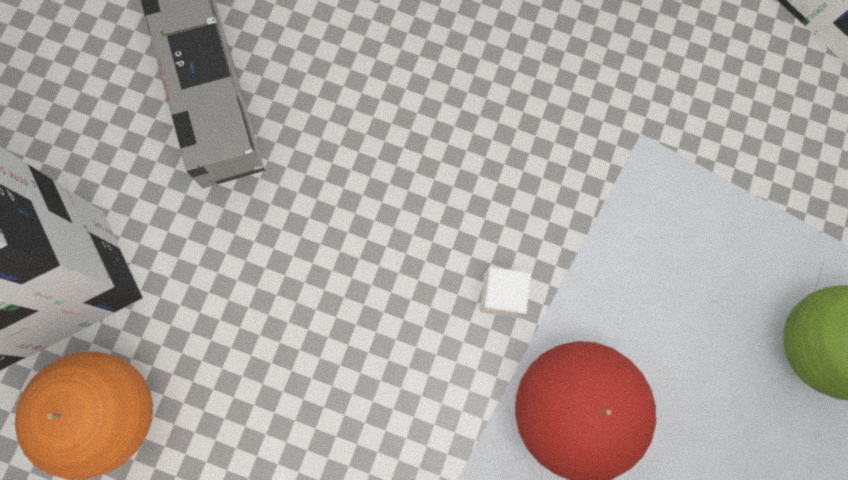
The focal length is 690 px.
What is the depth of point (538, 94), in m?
0.47
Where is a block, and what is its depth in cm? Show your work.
Position in the image: (505, 292)
Edges: (502, 315), (508, 269)
Size in pixels = √((508 - 502)² + (315 - 269)²) = 46 px
Actual size ≈ 2.8 cm
Depth = focal length · actual size / size in pixels = 690 · 2.8 / 46 = 42.0 cm
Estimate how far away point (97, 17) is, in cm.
46.6
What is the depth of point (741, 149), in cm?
46.5
